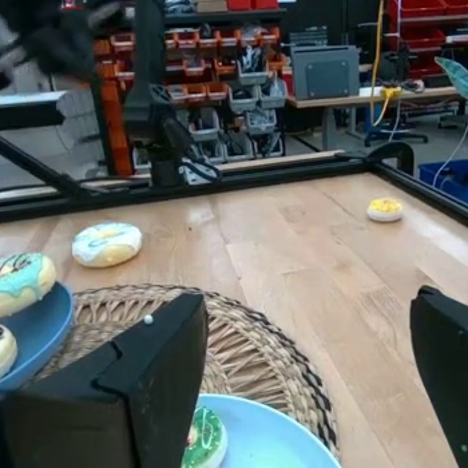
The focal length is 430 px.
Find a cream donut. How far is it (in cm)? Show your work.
Location: (108, 242)
Edge pixels: (72, 244), (141, 244)
Span in the image = 141 - 72 = 69 px
Real span: about 8.0 cm
Distance = focal length * real span / span in the image = 430 * 8.0 / 69 = 49.9 cm
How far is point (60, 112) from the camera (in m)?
2.62
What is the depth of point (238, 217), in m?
0.64
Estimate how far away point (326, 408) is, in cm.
29.1
